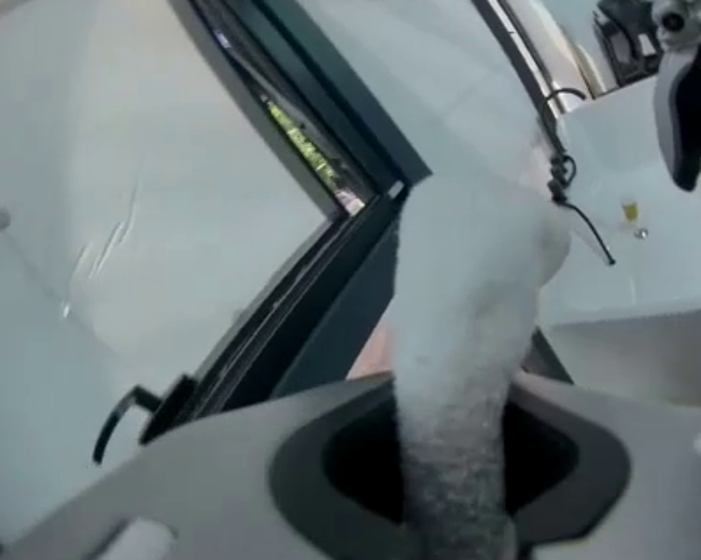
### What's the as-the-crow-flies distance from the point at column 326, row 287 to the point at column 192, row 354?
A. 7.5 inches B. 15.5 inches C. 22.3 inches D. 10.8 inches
A. 7.5 inches

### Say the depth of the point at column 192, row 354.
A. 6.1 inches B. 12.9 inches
B. 12.9 inches

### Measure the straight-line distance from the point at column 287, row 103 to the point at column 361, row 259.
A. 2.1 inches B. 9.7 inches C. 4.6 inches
B. 9.7 inches

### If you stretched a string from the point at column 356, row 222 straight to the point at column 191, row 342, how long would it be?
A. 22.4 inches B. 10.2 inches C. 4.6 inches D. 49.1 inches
B. 10.2 inches

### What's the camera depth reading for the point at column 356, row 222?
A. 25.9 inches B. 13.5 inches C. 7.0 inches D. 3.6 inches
B. 13.5 inches

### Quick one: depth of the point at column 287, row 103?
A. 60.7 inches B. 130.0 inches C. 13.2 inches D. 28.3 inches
C. 13.2 inches

